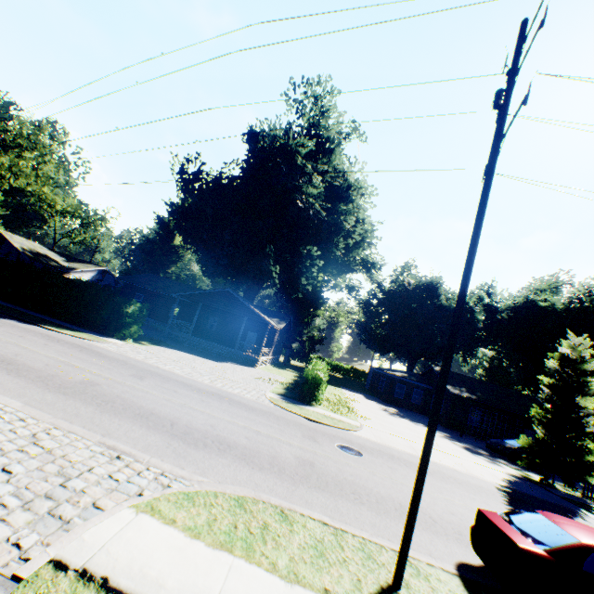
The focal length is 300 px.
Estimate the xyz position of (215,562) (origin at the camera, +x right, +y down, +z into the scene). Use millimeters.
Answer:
(-1205, 3945, 4406)

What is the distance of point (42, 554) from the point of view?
3727 millimetres

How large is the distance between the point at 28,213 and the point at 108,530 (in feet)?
339

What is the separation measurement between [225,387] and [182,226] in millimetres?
27113

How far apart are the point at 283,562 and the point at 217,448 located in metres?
4.17

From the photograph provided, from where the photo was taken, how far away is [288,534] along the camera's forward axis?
5.57 meters

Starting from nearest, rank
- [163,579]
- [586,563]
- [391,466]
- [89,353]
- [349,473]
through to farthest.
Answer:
[163,579]
[586,563]
[349,473]
[391,466]
[89,353]

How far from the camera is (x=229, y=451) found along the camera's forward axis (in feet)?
28.0

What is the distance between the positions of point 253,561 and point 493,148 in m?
8.90

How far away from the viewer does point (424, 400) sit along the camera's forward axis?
34344 millimetres

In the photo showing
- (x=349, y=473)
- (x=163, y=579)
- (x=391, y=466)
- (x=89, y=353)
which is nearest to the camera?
(x=163, y=579)

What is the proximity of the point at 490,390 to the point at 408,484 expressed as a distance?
27366 millimetres

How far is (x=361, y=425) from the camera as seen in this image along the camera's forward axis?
17.3 m

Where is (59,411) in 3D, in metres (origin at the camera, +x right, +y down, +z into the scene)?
(-6.17, 2.98, 7.73)

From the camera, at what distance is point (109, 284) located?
150 feet

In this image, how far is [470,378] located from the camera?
33938 mm

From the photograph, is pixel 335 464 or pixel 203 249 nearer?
pixel 335 464

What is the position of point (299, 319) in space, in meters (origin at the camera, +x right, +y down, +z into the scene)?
(0.32, 3.18, 41.50)

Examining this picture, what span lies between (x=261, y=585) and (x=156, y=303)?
1425 inches

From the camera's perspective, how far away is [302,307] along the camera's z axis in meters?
41.5

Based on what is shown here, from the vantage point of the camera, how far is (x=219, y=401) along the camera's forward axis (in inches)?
527

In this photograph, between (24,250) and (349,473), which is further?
(24,250)

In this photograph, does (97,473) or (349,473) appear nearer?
(97,473)
